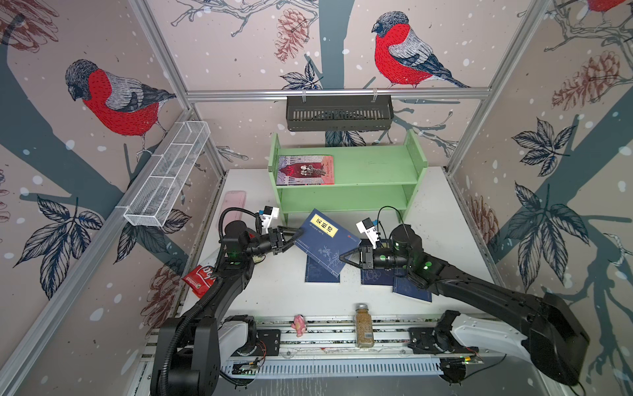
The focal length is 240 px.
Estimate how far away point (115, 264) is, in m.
0.646
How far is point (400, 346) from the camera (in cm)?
74.3
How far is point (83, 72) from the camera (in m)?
0.577
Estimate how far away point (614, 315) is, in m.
0.553
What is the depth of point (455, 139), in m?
1.135
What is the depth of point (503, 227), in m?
0.891
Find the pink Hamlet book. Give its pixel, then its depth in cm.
(291, 170), 83.8 cm
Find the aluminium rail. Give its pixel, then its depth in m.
(324, 339), 0.763 m
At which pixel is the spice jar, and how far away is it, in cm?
(364, 334), 71.4 cm
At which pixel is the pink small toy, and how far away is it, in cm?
(299, 324), 75.9 cm
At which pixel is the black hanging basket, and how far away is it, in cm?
(314, 115), 107.3 cm
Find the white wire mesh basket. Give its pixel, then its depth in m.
(151, 207), 0.704 m
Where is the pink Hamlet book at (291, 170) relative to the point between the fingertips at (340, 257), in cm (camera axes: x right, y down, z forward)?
-16.3, -26.9, 12.7
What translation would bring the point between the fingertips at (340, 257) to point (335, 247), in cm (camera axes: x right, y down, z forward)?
-1.4, -2.7, 1.5
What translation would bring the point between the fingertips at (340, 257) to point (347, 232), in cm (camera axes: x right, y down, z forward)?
2.3, -7.3, 1.6
